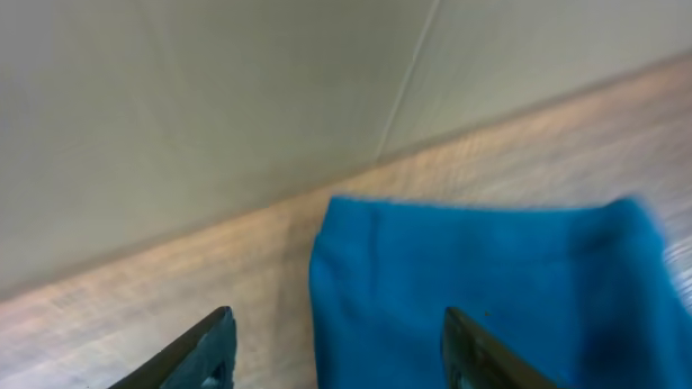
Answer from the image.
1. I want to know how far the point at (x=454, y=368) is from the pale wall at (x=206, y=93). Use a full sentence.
In the real scene, the point at (x=454, y=368) and the pale wall at (x=206, y=93) are separated by 9.9 cm, point to point.
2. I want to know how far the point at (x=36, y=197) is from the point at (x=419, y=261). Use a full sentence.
In the real scene, the point at (x=36, y=197) and the point at (x=419, y=261) are separated by 15.0 cm, point to point.
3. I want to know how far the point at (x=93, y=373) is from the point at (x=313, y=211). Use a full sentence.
In the real scene, the point at (x=93, y=373) and the point at (x=313, y=211) are separated by 11.4 cm, point to point.
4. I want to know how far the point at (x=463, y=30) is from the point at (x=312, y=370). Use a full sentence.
In the real scene, the point at (x=463, y=30) and the point at (x=312, y=370) are separated by 14.6 cm, point to point.
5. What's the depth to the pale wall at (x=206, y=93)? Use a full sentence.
The estimated depth of the pale wall at (x=206, y=93) from the camera is 10.7 cm.
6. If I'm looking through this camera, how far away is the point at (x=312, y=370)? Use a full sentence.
The camera is separated from the point at (x=312, y=370) by 15.2 cm.
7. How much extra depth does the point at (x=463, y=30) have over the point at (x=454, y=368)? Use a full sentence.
Relative to the point at (x=454, y=368), the point at (x=463, y=30) is further back by 4.9 cm.
